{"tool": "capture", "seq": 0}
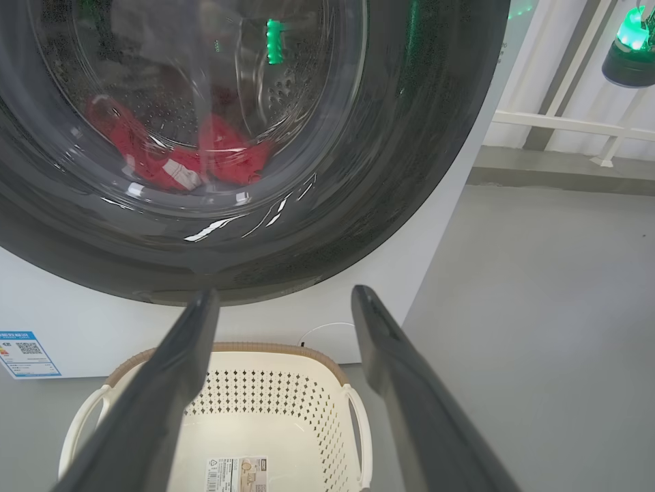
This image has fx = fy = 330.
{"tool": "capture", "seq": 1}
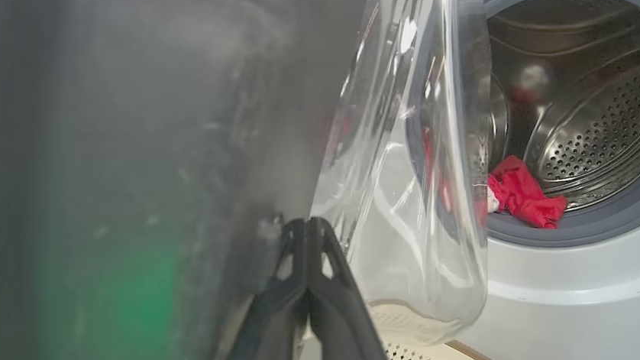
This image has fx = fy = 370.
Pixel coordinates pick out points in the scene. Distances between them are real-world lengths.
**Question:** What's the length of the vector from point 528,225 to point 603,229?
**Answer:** 3.4 inches

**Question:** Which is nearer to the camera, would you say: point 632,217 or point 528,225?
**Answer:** Point 632,217

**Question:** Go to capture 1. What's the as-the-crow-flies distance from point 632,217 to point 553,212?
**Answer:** 3.6 inches

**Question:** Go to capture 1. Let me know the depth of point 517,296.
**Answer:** 20.3 inches

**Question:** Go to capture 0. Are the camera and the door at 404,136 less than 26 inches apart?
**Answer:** Yes

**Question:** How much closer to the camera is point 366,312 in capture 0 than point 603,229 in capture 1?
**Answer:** 14.4 inches

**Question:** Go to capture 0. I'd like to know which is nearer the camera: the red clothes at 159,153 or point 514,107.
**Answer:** The red clothes at 159,153

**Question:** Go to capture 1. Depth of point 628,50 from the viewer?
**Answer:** 25.3 inches

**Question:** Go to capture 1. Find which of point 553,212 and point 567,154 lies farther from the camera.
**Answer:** Point 567,154

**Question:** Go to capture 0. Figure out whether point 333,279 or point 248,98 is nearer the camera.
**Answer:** Point 248,98

